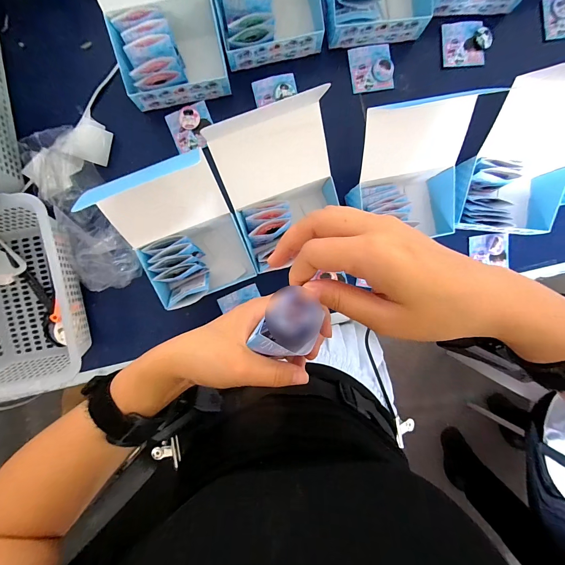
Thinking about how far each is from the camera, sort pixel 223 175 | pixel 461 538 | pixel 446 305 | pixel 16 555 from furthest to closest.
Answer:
pixel 223 175 → pixel 461 538 → pixel 16 555 → pixel 446 305

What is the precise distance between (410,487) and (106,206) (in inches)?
17.36

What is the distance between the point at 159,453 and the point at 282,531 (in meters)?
0.182

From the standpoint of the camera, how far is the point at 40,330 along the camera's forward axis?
0.485 m

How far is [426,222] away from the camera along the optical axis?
498 mm

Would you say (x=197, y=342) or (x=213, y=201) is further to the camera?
(x=213, y=201)

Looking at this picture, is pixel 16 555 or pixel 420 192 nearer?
pixel 16 555

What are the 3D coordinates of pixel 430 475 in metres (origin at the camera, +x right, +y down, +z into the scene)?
(0.714, 0.931, 1.412)

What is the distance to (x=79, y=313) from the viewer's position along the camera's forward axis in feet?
1.472

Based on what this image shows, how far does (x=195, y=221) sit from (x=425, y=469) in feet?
5.410

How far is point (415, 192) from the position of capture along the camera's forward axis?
491 millimetres

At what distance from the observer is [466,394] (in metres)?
1.376

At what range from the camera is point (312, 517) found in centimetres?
27.6

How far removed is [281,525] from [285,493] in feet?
0.081

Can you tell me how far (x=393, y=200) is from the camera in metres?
0.448

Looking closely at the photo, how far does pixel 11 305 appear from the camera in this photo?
47.9cm

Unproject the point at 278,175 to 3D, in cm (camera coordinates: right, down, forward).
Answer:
(-0.6, -15.0, 40.9)

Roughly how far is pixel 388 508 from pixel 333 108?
0.544 metres

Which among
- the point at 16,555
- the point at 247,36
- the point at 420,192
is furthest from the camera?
the point at 420,192

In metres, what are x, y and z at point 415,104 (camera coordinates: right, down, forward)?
(0.159, -0.213, 0.350)

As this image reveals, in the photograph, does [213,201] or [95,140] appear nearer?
[213,201]

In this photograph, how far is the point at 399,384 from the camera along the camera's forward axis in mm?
1514

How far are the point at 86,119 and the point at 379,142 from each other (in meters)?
0.437
